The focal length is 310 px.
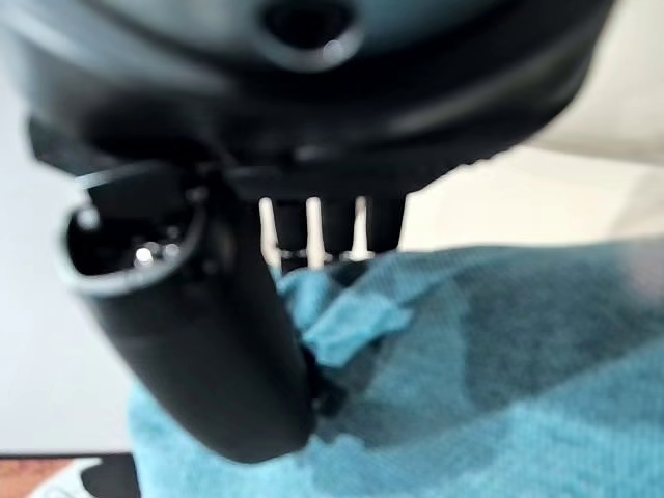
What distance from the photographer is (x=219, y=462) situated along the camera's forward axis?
106 millimetres

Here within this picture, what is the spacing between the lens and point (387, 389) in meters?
0.087

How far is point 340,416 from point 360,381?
1.1 cm

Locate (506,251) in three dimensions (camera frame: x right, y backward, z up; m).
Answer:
(0.055, -0.097, 0.003)

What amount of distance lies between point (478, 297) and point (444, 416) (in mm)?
34

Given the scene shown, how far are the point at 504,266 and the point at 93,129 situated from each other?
101 millimetres

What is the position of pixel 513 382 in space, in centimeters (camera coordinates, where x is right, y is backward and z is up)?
(4.6, -7.9, -3.1)

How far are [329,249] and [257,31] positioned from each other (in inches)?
4.06

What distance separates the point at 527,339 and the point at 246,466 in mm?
85

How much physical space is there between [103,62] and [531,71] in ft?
0.208

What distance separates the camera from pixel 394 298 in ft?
0.301

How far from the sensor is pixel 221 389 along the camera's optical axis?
0.219 ft

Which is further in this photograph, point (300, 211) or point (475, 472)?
point (300, 211)

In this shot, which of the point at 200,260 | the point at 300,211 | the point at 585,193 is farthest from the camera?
the point at 585,193

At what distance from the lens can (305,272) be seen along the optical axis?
4.44 inches

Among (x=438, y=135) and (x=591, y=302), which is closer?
(x=438, y=135)

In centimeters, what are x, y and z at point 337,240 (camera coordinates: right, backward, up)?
(0.3, -13.9, 0.9)

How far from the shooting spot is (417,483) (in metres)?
0.080

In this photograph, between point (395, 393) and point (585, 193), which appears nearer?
point (395, 393)

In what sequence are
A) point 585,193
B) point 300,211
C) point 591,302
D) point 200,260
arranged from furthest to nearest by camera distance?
1. point 585,193
2. point 300,211
3. point 591,302
4. point 200,260

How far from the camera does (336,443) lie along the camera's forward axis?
0.289 ft

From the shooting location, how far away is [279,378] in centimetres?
7.4

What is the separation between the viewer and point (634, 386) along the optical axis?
6.8cm
